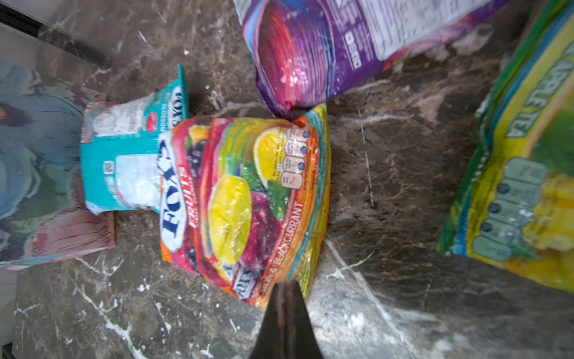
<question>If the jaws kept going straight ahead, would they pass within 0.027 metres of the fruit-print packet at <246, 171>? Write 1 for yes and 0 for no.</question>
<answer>0</answer>
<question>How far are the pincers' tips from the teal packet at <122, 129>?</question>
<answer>roughly 0.209 metres</answer>
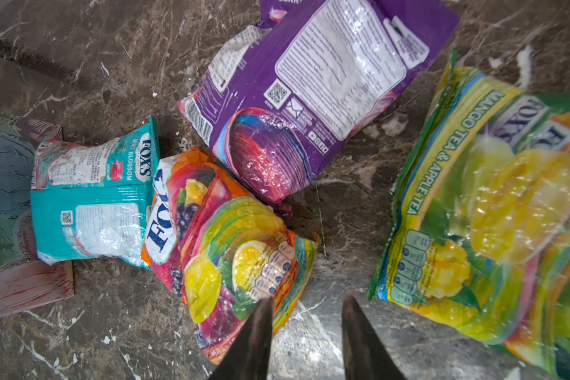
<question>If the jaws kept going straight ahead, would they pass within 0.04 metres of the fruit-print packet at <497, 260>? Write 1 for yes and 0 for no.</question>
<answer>0</answer>
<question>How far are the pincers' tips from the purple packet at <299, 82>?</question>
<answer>roughly 0.112 metres</answer>
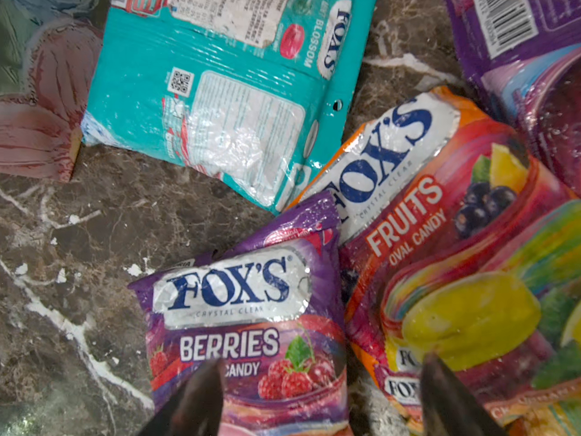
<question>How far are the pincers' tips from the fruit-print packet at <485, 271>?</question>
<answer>roughly 0.071 metres</answer>
